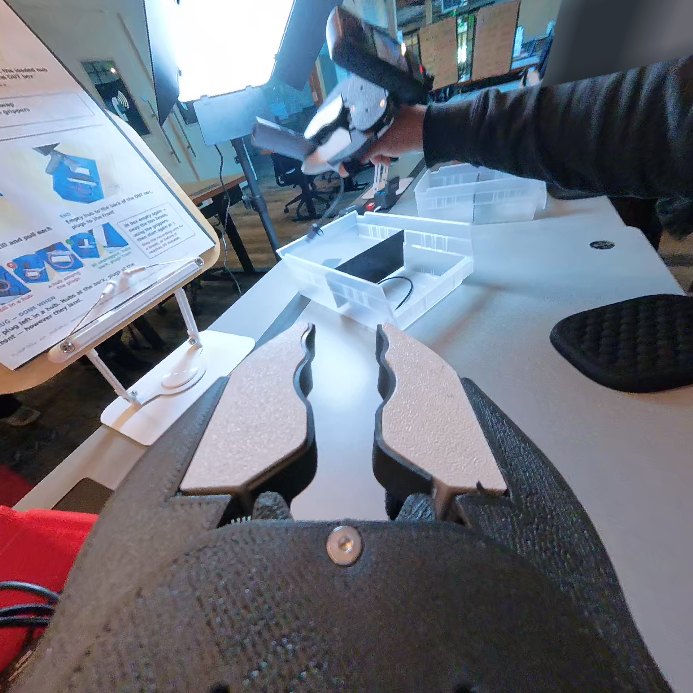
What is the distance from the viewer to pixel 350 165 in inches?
15.85

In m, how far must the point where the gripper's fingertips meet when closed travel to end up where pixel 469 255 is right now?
0.425

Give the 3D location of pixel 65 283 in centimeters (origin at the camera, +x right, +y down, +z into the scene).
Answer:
(-31.1, -6.9, 32.2)

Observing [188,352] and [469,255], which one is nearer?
[469,255]

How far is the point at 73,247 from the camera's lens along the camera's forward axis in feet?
1.094

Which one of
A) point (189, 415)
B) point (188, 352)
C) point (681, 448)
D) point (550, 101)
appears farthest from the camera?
point (188, 352)

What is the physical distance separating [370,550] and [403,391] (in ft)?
0.151

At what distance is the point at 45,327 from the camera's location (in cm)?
30.3

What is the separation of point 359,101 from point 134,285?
360mm

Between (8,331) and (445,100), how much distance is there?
101.42 inches

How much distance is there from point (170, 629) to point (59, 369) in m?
0.395

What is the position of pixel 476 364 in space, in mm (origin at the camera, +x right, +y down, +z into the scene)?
(170, 23, 379)

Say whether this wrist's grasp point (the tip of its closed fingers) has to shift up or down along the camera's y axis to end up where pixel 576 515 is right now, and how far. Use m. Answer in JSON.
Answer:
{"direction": "down", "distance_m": 0.043}

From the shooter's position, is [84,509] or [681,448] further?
[84,509]

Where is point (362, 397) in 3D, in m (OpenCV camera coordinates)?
(0.021, 0.066, 0.380)

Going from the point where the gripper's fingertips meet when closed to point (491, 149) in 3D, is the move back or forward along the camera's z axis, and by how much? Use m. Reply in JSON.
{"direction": "forward", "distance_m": 0.198}

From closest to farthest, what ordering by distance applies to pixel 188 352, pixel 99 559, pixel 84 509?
pixel 99 559
pixel 84 509
pixel 188 352

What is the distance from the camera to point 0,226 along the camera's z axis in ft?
0.962

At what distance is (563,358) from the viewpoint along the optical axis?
356 mm

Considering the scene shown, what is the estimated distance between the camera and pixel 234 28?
0.479 metres

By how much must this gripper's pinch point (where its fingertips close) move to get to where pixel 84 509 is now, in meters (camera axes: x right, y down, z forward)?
(-0.308, 0.200, 0.198)

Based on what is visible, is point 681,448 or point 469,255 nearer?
point 681,448

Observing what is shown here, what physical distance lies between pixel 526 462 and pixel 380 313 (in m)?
0.366

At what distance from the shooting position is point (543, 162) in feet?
1.080

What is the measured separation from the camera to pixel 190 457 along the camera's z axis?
68mm

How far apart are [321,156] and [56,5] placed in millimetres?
5524

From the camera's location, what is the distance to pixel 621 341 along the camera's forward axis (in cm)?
33.5
